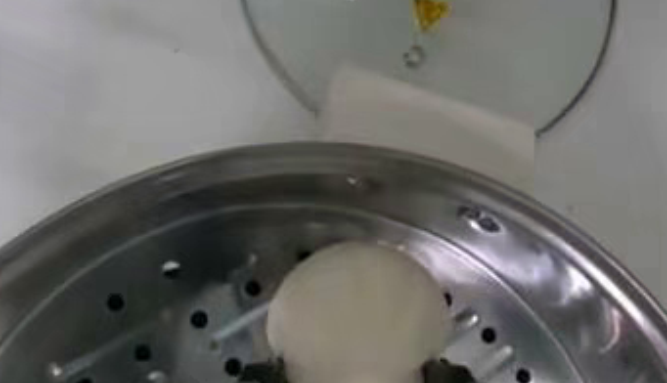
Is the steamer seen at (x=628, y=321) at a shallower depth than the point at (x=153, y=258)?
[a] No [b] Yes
b
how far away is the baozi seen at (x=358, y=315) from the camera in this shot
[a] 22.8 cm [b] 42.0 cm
a
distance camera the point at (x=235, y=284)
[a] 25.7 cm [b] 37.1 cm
a
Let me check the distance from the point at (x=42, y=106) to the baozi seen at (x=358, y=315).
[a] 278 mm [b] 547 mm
a
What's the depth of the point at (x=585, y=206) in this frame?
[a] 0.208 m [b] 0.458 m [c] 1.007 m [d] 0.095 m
b
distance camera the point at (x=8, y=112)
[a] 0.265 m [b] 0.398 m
b
